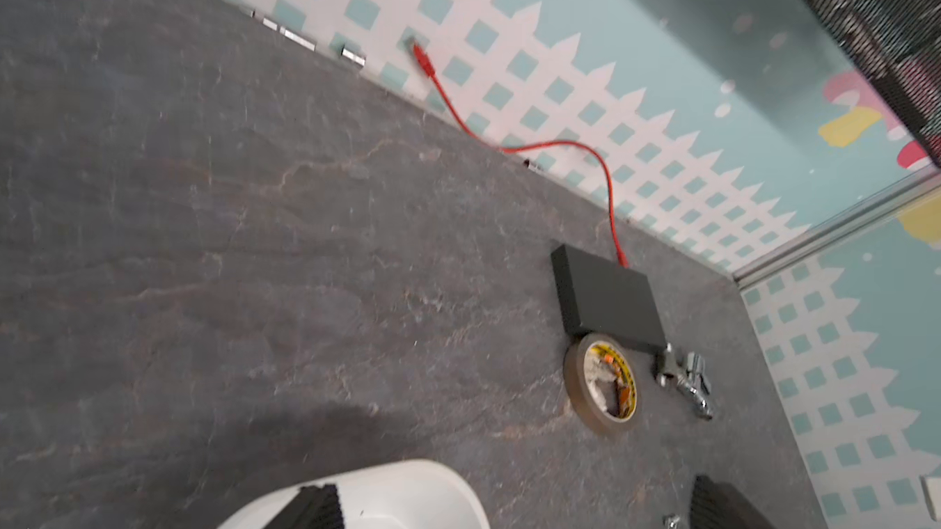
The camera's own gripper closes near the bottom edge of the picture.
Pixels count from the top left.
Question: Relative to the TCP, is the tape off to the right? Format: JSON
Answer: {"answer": true}

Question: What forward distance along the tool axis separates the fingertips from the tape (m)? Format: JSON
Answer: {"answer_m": 0.332}

